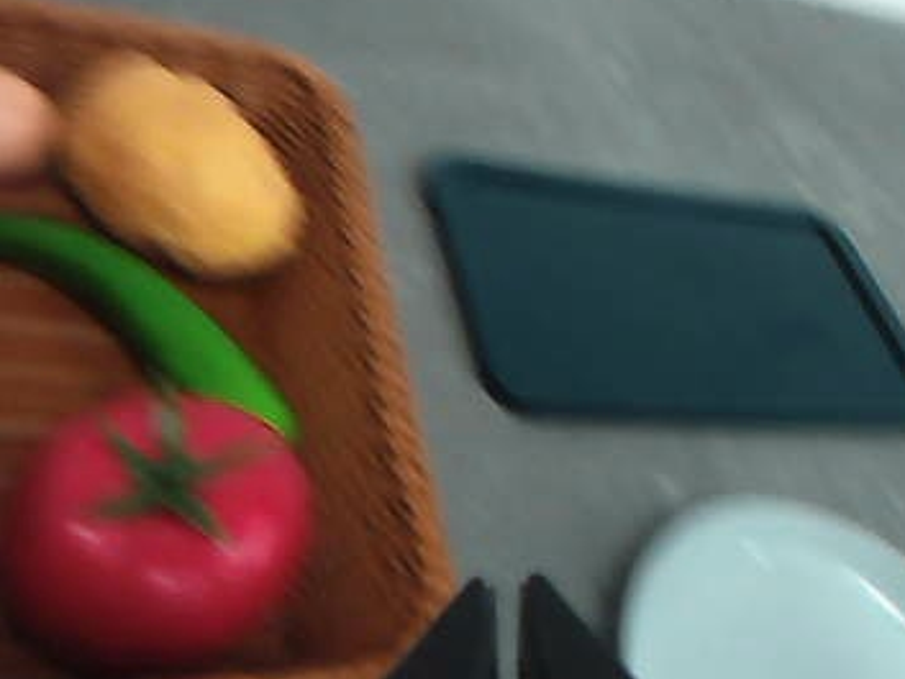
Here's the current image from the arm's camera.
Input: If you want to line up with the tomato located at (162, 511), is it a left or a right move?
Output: left
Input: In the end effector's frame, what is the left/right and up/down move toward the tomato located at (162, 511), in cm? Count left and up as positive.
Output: (+9.0, -7.7)
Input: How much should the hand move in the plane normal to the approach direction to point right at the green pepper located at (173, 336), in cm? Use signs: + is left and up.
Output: (+11.3, -6.6)
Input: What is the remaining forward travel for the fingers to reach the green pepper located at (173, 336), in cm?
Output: 25.7
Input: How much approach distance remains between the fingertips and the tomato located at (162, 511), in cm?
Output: 15.9
